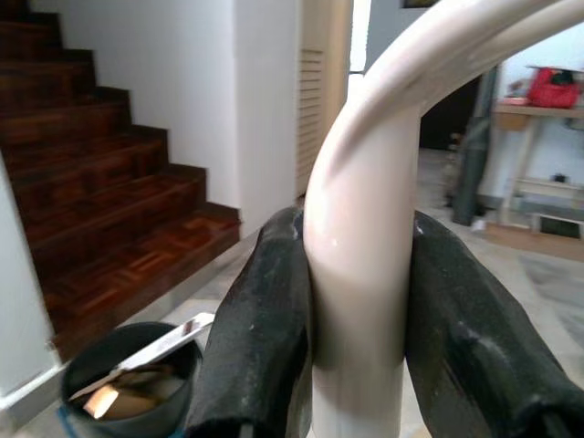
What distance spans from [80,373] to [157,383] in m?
0.178

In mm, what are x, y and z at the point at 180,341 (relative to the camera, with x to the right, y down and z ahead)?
(-255, 287, 819)

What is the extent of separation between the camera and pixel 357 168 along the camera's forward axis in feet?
0.202

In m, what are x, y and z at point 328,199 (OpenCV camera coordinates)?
(0.006, -0.003, 0.065)

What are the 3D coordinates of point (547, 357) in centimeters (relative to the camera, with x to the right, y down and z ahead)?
(4.4, 2.5, 6.3)

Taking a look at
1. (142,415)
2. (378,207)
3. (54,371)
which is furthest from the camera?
(54,371)

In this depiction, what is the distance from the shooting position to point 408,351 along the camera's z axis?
0.074 m

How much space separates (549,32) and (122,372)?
93.5 cm

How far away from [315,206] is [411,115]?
23mm

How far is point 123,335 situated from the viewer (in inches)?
36.46

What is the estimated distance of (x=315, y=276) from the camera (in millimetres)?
70

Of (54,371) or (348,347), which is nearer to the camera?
(348,347)

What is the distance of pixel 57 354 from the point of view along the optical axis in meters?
1.006

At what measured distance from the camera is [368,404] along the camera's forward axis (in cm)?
8.0

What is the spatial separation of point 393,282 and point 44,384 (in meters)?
1.228

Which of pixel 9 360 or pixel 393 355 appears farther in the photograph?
pixel 9 360

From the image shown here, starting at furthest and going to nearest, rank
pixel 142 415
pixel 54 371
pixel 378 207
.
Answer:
pixel 54 371 → pixel 142 415 → pixel 378 207

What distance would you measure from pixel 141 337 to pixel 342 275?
1010 millimetres

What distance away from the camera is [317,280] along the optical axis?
0.070 m

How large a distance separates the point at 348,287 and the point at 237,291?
0.066 feet

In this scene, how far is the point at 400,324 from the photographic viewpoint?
0.073 metres

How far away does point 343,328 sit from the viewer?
71 mm

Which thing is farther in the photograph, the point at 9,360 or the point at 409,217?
the point at 9,360
